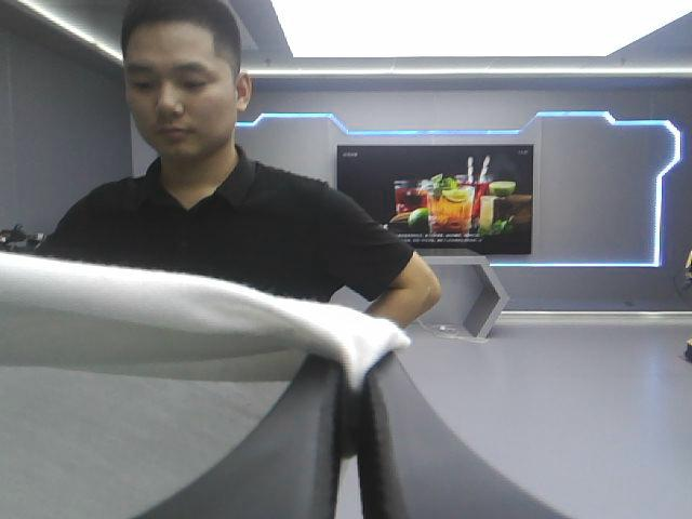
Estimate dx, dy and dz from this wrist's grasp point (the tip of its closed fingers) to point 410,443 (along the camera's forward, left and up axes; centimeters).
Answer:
(-4.5, -0.8, 0.2)

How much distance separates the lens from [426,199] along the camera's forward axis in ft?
11.22

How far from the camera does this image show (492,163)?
11.236 ft

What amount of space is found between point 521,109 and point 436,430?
348.3 centimetres

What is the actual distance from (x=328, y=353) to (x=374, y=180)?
3.32m

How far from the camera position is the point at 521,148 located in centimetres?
342.4

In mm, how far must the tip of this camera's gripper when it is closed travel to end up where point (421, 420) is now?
39

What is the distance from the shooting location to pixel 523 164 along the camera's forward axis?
3432 millimetres

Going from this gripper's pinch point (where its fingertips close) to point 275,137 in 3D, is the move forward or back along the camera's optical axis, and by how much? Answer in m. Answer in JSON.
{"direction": "forward", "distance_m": 3.196}

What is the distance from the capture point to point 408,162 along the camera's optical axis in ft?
11.16

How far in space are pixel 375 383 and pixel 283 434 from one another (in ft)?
0.07

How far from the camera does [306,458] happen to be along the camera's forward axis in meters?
0.07

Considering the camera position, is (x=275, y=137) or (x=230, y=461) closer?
(x=230, y=461)

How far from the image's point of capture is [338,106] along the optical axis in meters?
3.34

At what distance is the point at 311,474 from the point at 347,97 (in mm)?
3386

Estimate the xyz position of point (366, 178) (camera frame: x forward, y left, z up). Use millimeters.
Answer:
(3397, -137, 354)

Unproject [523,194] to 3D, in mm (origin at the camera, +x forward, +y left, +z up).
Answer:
(3447, -1153, 259)

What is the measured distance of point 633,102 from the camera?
3.15 metres

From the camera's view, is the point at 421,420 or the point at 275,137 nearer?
the point at 421,420

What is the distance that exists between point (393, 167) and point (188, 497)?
338.4 cm

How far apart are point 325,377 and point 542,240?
3492mm

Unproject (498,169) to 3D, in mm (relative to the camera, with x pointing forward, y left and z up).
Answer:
(3428, -989, 418)

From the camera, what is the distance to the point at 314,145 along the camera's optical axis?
3.33m
